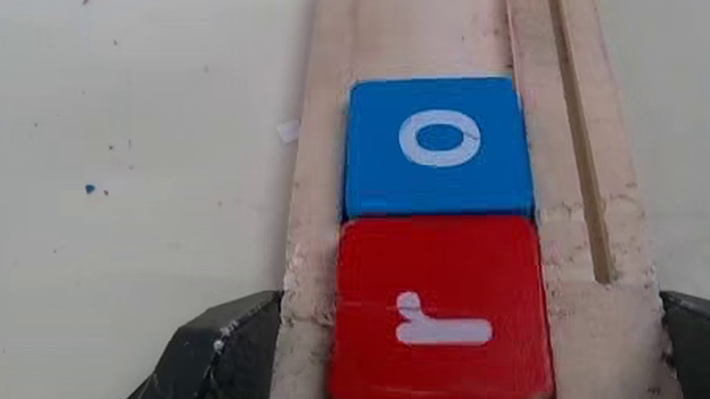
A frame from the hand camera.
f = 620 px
**To pick up the blue block located at (437,146), how wide is it across?**
2.9 cm.

